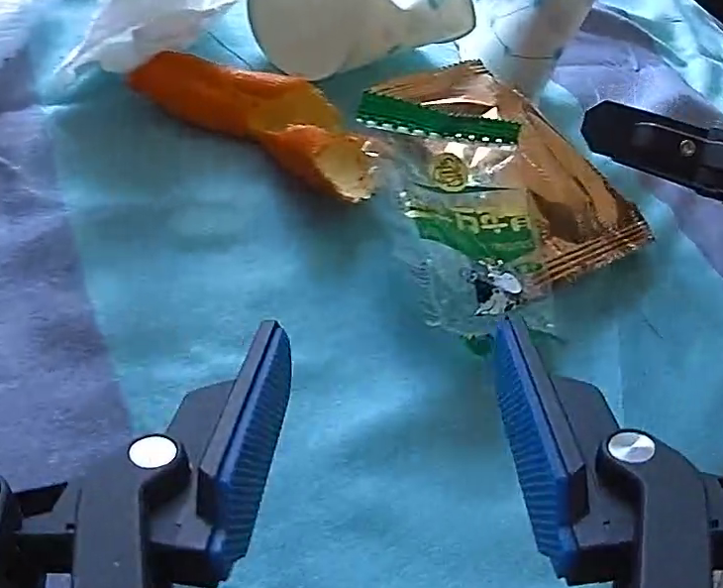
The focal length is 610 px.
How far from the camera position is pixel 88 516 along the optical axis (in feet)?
0.228

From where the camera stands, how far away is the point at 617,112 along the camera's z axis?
7.28 inches

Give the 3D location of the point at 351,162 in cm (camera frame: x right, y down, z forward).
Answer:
(-0.3, -4.0, 18.1)

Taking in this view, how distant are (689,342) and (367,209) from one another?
0.139 metres

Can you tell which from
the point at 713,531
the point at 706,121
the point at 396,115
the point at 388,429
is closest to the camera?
the point at 713,531

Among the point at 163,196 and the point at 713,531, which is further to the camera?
the point at 163,196

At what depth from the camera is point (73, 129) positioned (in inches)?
6.66

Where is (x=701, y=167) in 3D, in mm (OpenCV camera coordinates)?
(106, -36, 167)

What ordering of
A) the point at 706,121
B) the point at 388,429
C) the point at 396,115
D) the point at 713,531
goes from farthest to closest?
the point at 706,121
the point at 396,115
the point at 388,429
the point at 713,531

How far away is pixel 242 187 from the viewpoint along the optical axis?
0.183m

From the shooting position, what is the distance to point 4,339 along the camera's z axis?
0.129 m

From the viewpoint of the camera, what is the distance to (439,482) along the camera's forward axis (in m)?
0.152

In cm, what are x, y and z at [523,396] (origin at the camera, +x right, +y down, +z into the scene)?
(2.6, 1.7, 9.7)

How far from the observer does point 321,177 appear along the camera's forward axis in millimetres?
179

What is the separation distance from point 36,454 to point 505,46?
0.789ft

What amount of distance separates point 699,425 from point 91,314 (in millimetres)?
201

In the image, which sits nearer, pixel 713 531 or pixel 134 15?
pixel 713 531

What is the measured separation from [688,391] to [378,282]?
125 millimetres

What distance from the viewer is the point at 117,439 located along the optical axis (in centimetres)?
12.8

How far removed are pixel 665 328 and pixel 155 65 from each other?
0.680 ft

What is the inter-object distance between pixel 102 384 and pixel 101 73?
4.42 inches

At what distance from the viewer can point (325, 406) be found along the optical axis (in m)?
0.154
